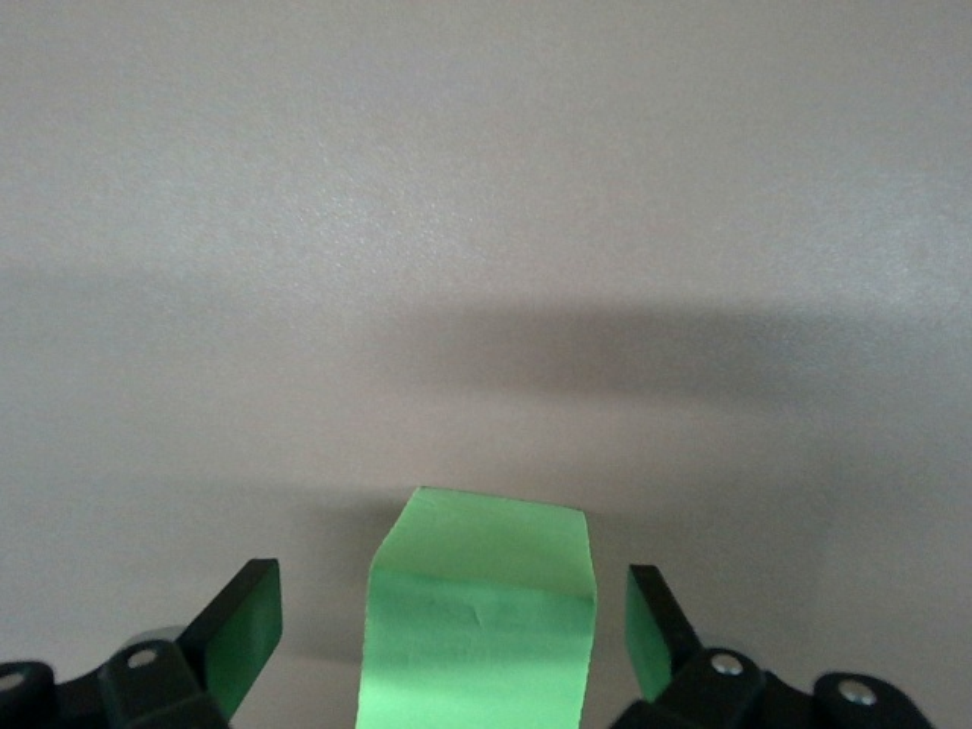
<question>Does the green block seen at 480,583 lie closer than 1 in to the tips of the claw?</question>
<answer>yes</answer>
